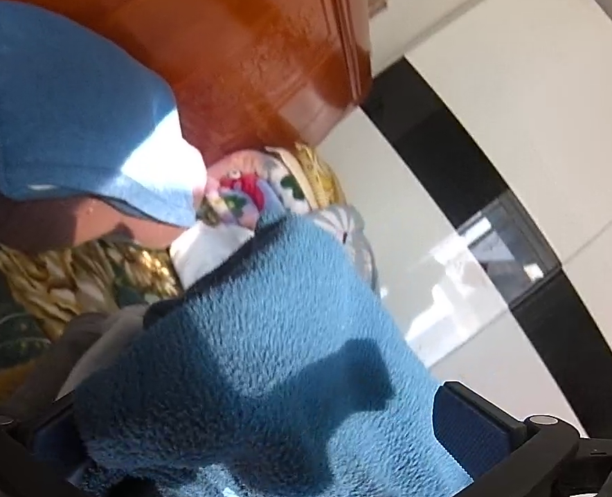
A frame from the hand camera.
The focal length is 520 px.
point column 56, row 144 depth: 37 cm
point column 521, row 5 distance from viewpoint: 195 cm
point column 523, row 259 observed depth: 194 cm
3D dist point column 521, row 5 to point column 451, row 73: 49 cm
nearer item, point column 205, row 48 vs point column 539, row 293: point column 205, row 48
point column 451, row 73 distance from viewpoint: 199 cm
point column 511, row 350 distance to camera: 195 cm
